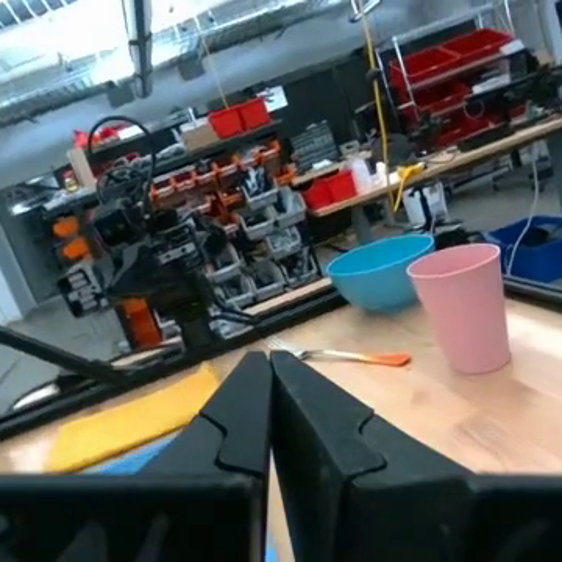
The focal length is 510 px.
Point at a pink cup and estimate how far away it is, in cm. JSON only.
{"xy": [455, 275], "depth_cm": 43.8}
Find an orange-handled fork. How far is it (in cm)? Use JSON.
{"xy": [392, 359], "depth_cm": 55.2}
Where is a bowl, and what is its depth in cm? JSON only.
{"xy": [361, 281], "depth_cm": 66.5}
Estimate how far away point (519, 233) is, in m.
2.81
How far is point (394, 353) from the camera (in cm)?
56.8
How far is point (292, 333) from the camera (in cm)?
73.9
